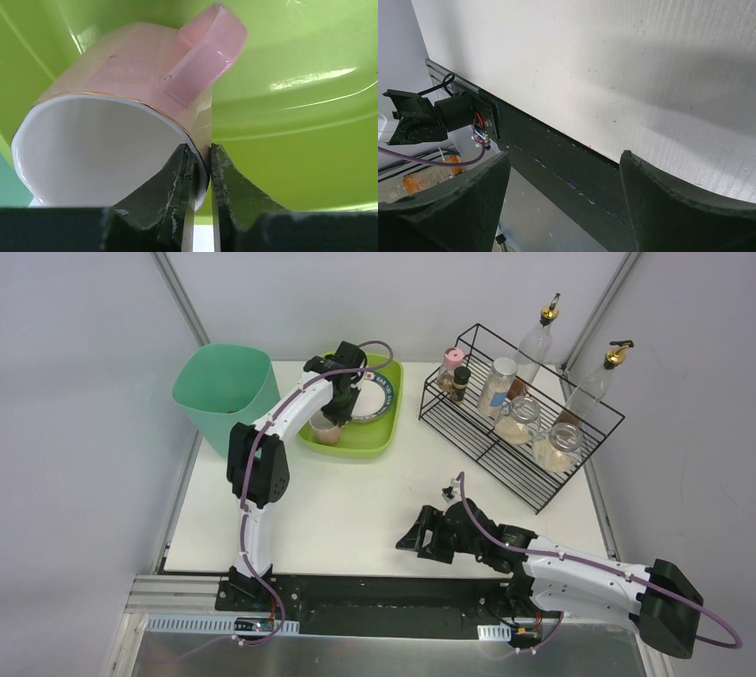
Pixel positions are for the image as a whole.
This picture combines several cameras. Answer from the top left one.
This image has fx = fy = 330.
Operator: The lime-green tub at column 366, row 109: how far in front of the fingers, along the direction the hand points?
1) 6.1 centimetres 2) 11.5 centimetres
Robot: 1)
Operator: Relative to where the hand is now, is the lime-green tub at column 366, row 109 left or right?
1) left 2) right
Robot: 2)
